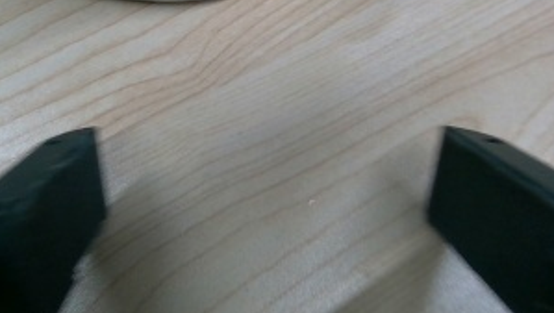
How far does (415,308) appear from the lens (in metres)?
0.095

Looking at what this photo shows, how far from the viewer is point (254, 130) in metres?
0.111

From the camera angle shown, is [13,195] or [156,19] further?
[156,19]

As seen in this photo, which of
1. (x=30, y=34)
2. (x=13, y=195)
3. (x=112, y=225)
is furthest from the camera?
(x=30, y=34)

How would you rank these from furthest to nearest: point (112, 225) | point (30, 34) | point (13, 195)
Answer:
point (30, 34) → point (112, 225) → point (13, 195)

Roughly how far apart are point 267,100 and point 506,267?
2.72 inches

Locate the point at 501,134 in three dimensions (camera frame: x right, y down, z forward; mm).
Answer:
(62, -6, 117)

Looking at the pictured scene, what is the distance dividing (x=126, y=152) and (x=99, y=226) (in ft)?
0.082

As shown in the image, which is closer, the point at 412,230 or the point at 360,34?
the point at 412,230

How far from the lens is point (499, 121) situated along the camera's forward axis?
119 millimetres

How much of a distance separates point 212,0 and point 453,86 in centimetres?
7.8

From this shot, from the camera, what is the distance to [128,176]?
0.334 feet

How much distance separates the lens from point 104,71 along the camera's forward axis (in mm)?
115

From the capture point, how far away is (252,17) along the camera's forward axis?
127 mm

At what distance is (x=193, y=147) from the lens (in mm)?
107

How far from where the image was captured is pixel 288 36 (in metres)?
0.125

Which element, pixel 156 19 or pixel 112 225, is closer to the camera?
pixel 112 225

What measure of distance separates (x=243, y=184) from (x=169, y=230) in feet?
0.072

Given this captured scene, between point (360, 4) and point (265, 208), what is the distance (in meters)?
0.075

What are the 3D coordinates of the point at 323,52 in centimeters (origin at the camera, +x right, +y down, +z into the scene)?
(1.4, -3.1, 12.4)

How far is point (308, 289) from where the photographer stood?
9.5 centimetres

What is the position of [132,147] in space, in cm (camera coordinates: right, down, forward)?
(-3.9, -0.3, 10.5)

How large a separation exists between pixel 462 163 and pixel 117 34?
0.101 m
